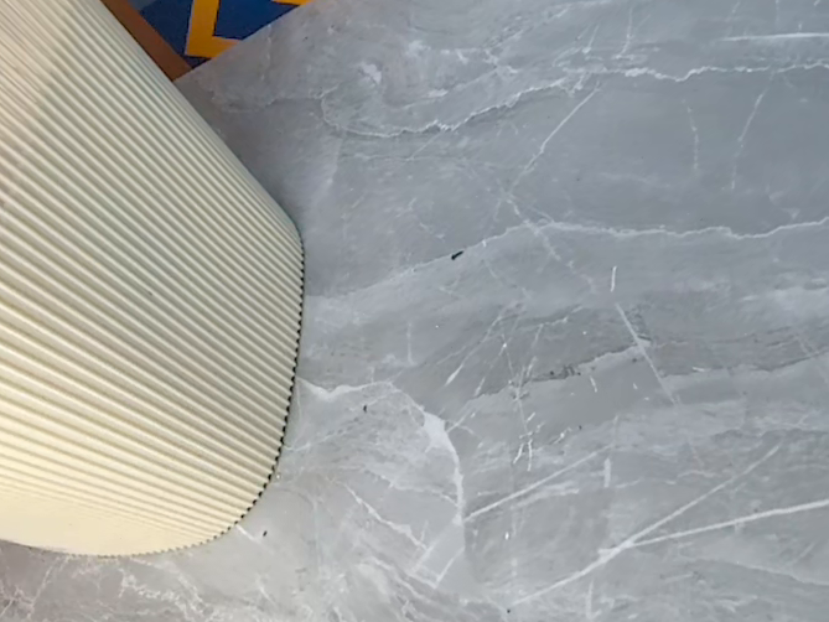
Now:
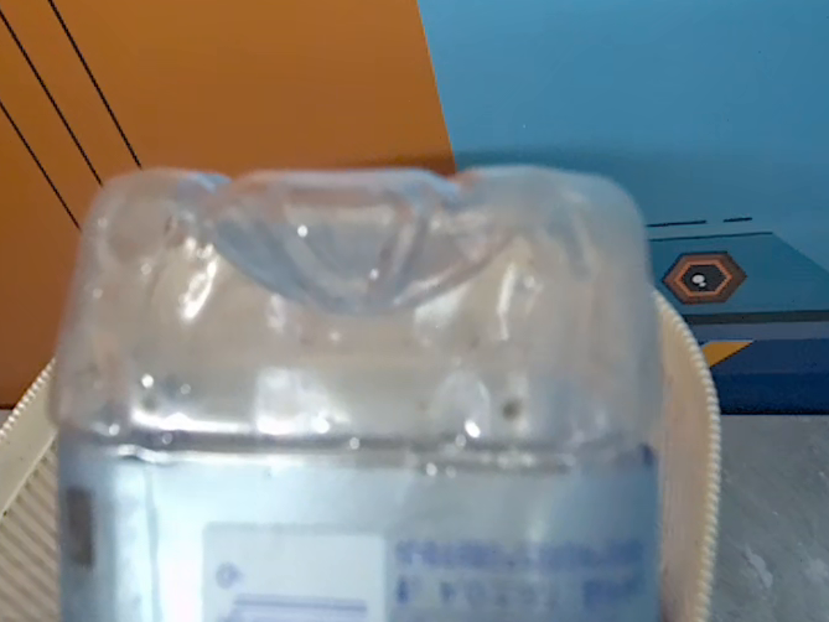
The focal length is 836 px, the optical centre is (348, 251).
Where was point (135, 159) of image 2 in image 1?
out of view
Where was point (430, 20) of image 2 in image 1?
out of view
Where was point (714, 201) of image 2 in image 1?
out of view
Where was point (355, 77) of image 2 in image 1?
out of view
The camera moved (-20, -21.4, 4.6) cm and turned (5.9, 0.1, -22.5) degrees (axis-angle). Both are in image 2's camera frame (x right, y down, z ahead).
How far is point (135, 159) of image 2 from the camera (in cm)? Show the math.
Match in image 1: out of view, so can't triangulate
Depth ≈ 53.6 cm
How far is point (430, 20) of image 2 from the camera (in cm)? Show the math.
Match in image 1: out of view, so can't triangulate
Depth ≈ 42.7 cm
